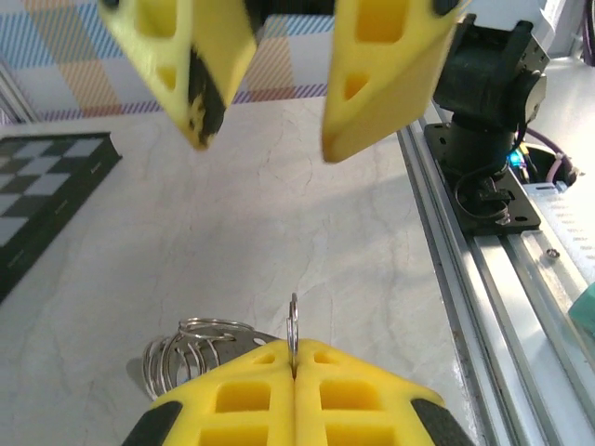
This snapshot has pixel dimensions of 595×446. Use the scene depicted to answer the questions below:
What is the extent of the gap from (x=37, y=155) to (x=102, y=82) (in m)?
0.279

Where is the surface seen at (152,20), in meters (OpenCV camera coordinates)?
(-0.035, -0.051, 0.090)

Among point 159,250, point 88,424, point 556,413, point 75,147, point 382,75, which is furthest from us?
point 75,147

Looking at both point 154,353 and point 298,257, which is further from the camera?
point 298,257

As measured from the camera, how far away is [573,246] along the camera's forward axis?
1.057 ft

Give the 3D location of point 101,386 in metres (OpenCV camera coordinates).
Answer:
(-0.148, 0.126, 0.281)

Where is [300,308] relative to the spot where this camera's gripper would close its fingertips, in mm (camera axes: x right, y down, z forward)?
(6, 36, 218)

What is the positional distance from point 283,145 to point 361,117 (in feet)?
1.425

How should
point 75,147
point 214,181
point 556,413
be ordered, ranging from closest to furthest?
point 556,413 → point 214,181 → point 75,147

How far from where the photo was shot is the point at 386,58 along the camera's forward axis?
0.254ft

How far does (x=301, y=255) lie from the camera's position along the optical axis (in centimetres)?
35.4

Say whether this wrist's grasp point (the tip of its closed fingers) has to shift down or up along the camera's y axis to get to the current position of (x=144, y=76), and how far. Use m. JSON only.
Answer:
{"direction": "up", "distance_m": 0.071}

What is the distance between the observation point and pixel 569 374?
0.246m

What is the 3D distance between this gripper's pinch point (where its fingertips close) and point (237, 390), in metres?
0.024

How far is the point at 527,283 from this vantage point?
30.1 cm

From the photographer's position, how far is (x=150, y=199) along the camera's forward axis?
0.451 metres

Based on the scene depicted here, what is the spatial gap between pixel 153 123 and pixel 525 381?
0.603m

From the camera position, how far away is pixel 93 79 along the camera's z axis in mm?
695

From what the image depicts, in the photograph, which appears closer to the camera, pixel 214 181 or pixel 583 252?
pixel 583 252

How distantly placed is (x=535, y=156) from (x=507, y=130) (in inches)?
4.41

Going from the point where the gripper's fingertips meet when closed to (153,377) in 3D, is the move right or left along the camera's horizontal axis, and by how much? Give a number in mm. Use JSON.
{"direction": "left", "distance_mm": 108}

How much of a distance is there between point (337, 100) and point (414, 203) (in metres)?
0.330

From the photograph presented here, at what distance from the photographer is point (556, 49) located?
60.1 centimetres

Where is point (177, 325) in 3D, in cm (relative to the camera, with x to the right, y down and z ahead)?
(-9.9, 8.7, 31.2)

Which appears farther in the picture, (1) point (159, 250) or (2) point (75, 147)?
(2) point (75, 147)

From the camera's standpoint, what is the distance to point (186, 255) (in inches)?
14.65

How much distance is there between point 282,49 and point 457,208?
437 millimetres
